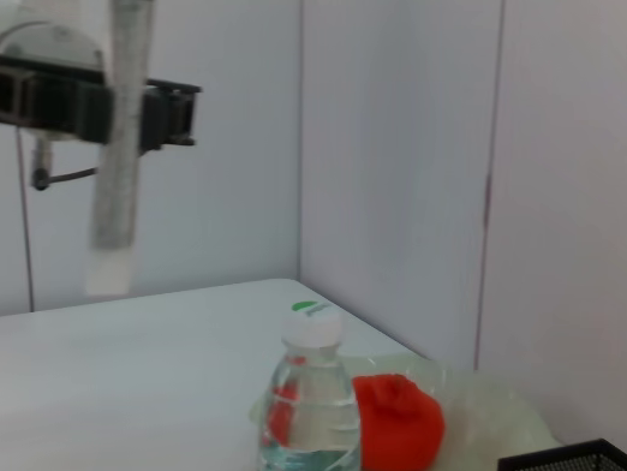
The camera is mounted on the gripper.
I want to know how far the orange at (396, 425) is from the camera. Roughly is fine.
21 inches.
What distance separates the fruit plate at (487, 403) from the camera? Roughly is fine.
24 inches.
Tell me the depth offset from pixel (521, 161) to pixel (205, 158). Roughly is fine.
11 inches.
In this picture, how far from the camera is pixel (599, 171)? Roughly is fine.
22 inches.
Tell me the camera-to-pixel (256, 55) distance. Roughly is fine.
36 inches.
